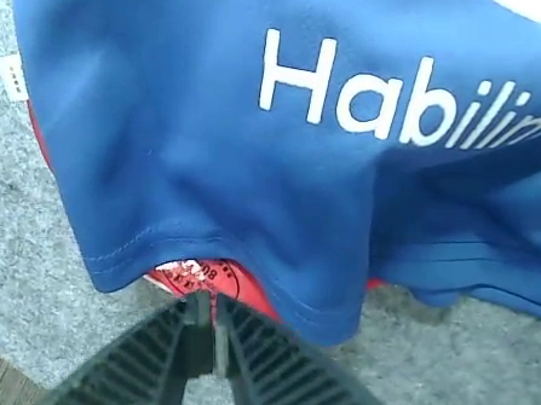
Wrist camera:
Compute the depth of the blue shirt @ (218, 108) in camera coordinates. -> about 15.0 cm
Where along the depth axis is the red shirt @ (206, 276), counting from the camera? -> about 20.5 cm
Compute the depth of point (416, 323) in camera coordinates. -> about 22.2 cm
How far from the blue shirt @ (218, 108) is point (138, 197)? -> about 5.1 cm
How far away from the viewer does point (245, 79) sit? -> about 13.8 cm
Depth of point (138, 197) from the viewer? -> about 18.3 cm
Tell me how far into the scene point (350, 167) sits, measured from the camera. -> about 13.1 cm
